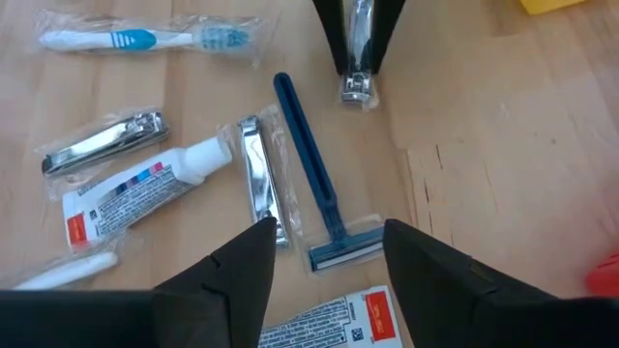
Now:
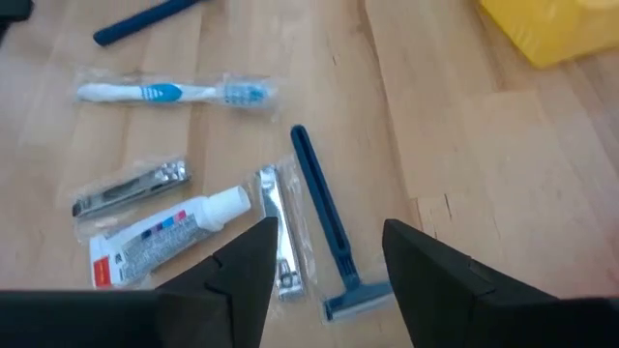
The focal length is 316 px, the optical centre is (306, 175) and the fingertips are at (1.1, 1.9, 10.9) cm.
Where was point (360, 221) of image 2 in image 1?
[346, 172]
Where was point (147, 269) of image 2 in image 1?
[124, 224]
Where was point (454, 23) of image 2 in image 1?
out of view
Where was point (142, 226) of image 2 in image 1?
[117, 181]
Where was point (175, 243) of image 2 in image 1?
[152, 196]
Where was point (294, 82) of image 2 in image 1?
[276, 22]
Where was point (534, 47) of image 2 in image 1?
out of view
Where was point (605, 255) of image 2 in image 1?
[596, 204]
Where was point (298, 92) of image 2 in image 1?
[281, 36]
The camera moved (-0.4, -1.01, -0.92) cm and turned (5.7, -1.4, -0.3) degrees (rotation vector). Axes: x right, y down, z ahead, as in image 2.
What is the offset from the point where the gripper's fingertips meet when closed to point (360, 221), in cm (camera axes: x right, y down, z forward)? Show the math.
Match in image 1: (346, 172)
Lens distortion: small
With the camera's turn undone = (346, 172) rotated by (-5.7, 1.4, 0.3) degrees = (354, 204)
Disparity in y = 204 - 221 = -17 px
Pixels from centre = 204 - 175 = 29 px
Depth = (focal length * move down - pixels from centre * move ahead) / disparity = (316 * (-1.01) - 29 * (-0.92)) / (-17) = (-319.16 - (-26.68)) / (-17) = -292.48 / (-17) = 17.2 cm
Right of the camera = (x - centre x) * depth / focal length = (360 - 306) * 17.2 / 316 = 2.9 cm
Down from the camera = (y - centre y) * depth / focal length = (221 - 175) * 17.2 / 316 = 2.5 cm
From the fingertips = (right, down, depth) - fingertips = (2.9, 2.5, 17.2) - (1.1, 1.9, 10.9) = (1.8, 0.6, 6.3) cm
Between the fingers? no
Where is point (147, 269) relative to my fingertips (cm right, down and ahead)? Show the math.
Match in image 1: (124, 224)
Lens distortion: small
With the camera's turn undone = (124, 224) rotated by (-5.7, 1.4, 0.3) degrees = (130, 255)
Disparity in x = 130 - 147 = -17 px
Pixels from centre = 130 - 306 = -176 px
Depth = (focal length * move right - pixels from centre * move ahead) / disparity = (316 * (-0.4) - (-176) * (-0.92)) / (-17) = (-126.4 - 161.92) / (-17) = -288.32 / (-17) = 17.0 cm
Right of the camera = (x - centre x) * depth / focal length = (147 - 306) * 17.0 / 316 = -8.6 cm
Down from the camera = (y - centre y) * depth / focal length = (269 - 175) * 17.0 / 316 = 5.1 cm
From the fingertips = (right, down, depth) - fingertips = (-8.6, 5.1, 17.0) - (1.1, 1.9, 10.9) = (-9.7, 3.2, 6.1) cm
Between the fingers? no
